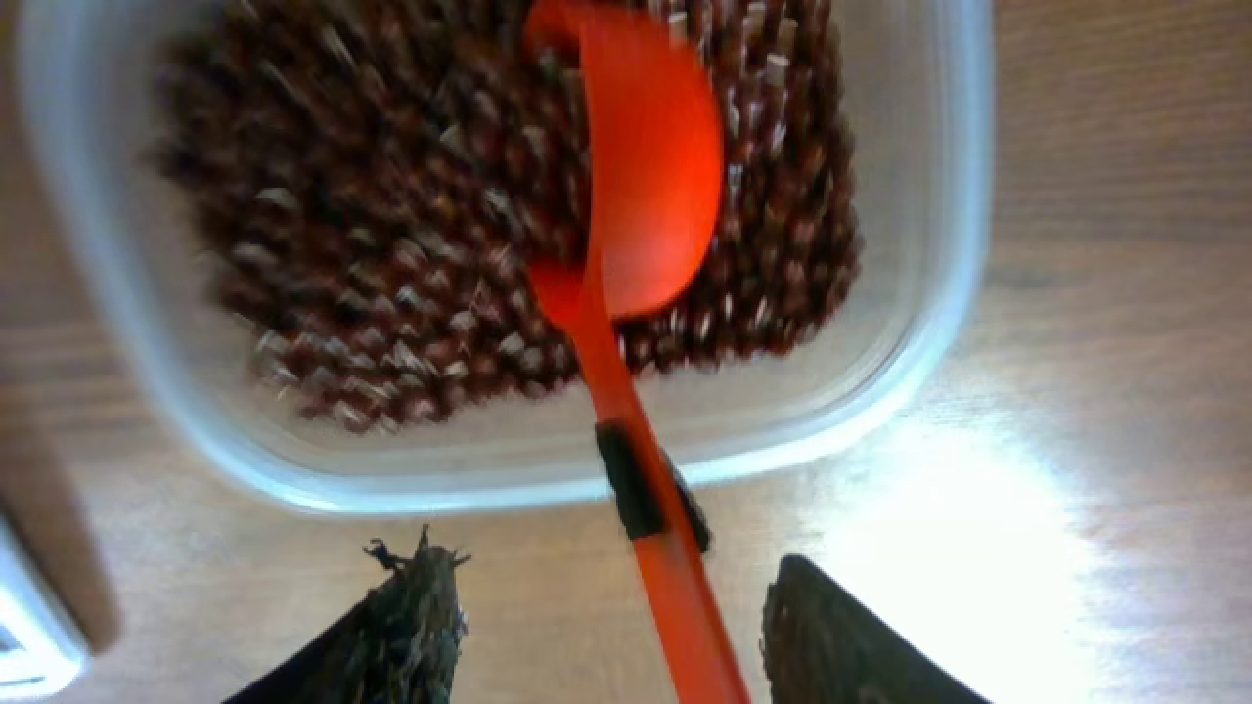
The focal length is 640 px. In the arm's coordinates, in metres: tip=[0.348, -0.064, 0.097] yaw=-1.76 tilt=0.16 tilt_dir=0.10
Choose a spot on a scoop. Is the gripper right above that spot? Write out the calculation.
Scoop: pixel (654, 124)
Spot straight below the gripper: (638, 370)
Error right in the picture ≈ 0.004 m
Error up in the picture ≈ 0.068 m
Picture right, in the arm's axes = (cos(yaw), sin(yaw)) = (cos(-1.76), sin(-1.76)) = (-0.188, -0.982)
Picture up, in the arm's axes = (-sin(yaw), cos(yaw)) = (0.982, -0.188)
Move = error right * picture right + error up * picture up = 0.004 * (-0.188, -0.982) + 0.068 * (0.982, -0.188) = (0.066, -0.017) m
Target = tip + move = (0.348, -0.064) + (0.066, -0.017) = (0.414, -0.081) m
Length of the move = sqrt(0.066^2 + (-0.017)^2) = 0.068 m
Lined up (within 0.02 m)? 0.068 >= 0.02, so no
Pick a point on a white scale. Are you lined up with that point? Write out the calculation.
White scale: pixel (45, 654)
Spot straight below the gripper: (638, 370)
Error right in the picture ≈ -0.213 m
Error up in the picture ≈ -0.109 m
Picture right, in the arm's axes = (cos(yaw), sin(yaw)) = (cos(-1.76), sin(-1.76)) = (-0.188, -0.982)
Picture up, in the arm's axes = (-sin(yaw), cos(yaw)) = (0.982, -0.188)
Move = error right * picture right + error up * picture up = -0.213 * (-0.188, -0.982) + (-0.109) * (0.982, -0.188) = (-0.067, 0.230) m
Target = tip + move = (0.348, -0.064) + (-0.067, 0.230) = (0.281, 0.166) m
Length of the move = sqrt((-0.067)^2 + 0.230^2) = 0.240 m
Lined up (within 0.02 m)? 0.240 >= 0.02, so no
